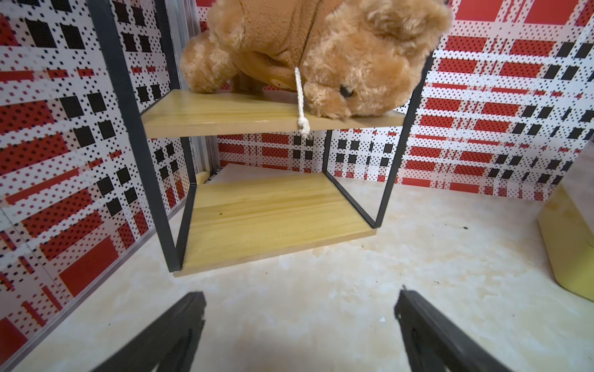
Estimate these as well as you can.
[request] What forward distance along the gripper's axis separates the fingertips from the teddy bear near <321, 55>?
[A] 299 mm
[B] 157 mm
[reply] [B]
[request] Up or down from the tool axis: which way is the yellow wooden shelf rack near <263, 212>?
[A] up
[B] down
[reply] [B]
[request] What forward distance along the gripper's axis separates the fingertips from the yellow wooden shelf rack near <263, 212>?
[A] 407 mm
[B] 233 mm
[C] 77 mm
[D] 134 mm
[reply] [B]
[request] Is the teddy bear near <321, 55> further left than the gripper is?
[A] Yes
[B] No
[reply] [B]
